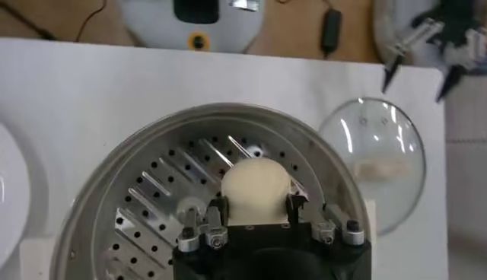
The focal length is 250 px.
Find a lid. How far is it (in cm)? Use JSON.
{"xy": [369, 132], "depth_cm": 51.3}
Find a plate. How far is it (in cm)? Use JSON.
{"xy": [14, 176], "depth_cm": 35.5}
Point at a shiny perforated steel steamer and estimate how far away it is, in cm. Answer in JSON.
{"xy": [156, 179], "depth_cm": 27.7}
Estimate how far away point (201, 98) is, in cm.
44.9
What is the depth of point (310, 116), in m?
0.491
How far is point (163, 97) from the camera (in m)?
0.430
